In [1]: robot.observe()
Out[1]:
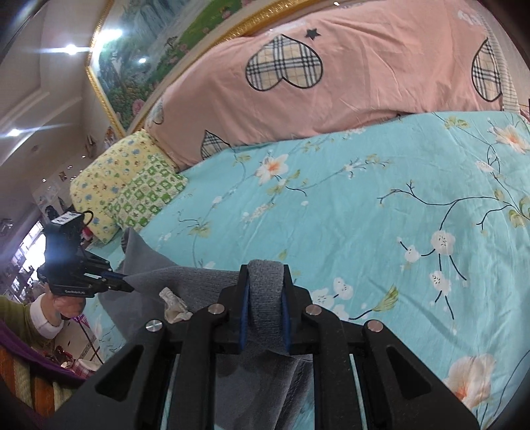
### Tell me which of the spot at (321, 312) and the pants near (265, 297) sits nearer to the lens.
spot at (321, 312)

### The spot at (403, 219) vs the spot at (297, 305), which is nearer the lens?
spot at (297, 305)

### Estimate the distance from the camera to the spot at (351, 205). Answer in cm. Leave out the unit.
25.3

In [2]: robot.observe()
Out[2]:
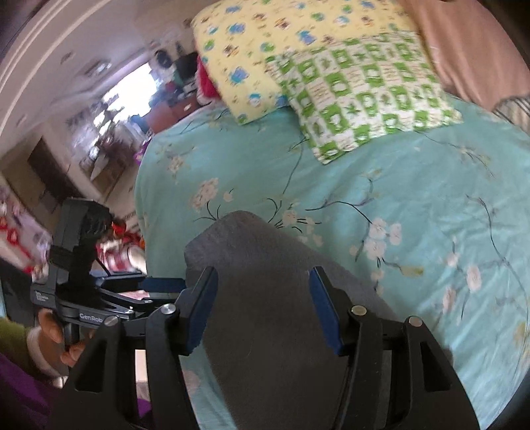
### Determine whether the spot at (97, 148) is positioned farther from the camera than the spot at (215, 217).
Yes

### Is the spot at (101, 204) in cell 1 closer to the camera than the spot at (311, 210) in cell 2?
No

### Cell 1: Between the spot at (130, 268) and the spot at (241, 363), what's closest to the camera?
spot at (241, 363)

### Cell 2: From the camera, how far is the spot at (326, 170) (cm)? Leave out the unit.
27.9

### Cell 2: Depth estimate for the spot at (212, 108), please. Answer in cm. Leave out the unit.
45.2

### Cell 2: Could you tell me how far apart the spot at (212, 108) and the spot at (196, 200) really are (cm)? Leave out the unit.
27.9

